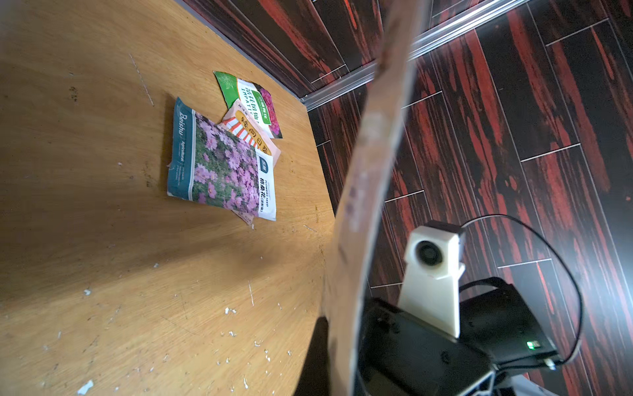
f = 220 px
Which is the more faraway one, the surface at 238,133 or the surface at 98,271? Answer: Of the surface at 238,133 and the surface at 98,271, the one sitting further away is the surface at 238,133.
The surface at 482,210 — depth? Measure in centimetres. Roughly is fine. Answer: Along the camera's viewing axis, the surface at 482,210 is 57 centimetres out.
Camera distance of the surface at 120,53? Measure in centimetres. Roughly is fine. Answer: The surface at 120,53 appears at a camera distance of 22 centimetres.
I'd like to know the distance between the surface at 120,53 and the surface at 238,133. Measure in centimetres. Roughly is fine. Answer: The distance separating the surface at 120,53 and the surface at 238,133 is roughly 15 centimetres.
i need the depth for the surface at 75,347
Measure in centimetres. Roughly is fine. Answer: The z-distance from the camera to the surface at 75,347 is 15 centimetres.
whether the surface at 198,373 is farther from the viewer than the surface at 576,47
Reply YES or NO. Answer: NO.
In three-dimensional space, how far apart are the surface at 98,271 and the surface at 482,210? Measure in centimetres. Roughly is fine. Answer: The distance of the surface at 98,271 from the surface at 482,210 is about 70 centimetres.
